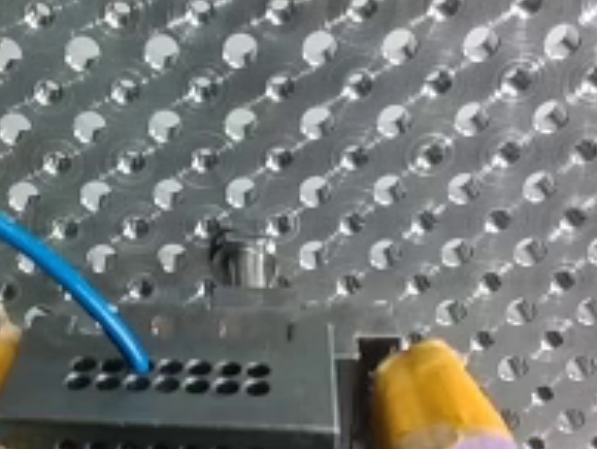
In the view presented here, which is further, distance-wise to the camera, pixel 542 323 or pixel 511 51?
pixel 542 323

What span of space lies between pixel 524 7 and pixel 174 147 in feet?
0.308

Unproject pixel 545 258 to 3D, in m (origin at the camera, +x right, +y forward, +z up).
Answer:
(0.069, 0.269, -0.010)

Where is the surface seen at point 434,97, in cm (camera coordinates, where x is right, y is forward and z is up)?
(3.5, 24.4, 3.3)

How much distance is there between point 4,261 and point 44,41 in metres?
0.066

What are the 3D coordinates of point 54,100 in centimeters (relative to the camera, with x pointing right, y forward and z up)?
(-6.4, 23.8, 3.2)

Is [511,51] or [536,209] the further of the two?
[536,209]

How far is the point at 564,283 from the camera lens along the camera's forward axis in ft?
0.897

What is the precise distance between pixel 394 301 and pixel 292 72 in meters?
0.076

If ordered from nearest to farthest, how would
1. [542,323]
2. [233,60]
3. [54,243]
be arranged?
[233,60] → [54,243] → [542,323]

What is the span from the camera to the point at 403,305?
0.896 ft

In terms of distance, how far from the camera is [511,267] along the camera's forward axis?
26.9 cm

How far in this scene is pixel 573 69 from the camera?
0.244 metres

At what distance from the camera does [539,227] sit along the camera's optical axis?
0.867 feet

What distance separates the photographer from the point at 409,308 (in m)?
0.274

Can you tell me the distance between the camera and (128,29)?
23.0cm

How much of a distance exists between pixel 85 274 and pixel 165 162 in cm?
4.3

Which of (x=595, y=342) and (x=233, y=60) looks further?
(x=595, y=342)

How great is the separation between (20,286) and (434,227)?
0.389 ft

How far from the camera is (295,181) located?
0.828 ft

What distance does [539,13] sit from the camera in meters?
0.236

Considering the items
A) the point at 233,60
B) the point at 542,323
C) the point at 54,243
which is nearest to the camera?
the point at 233,60

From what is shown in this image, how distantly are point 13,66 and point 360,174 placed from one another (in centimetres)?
9.5
